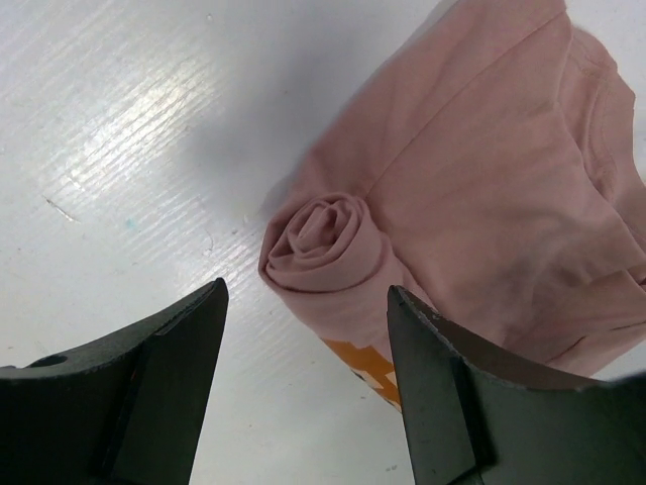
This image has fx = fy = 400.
the cloth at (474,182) left-right offset relative to the gripper (centimeters):
9 to the right
tool tip to the cloth along axis (centimeters):
9
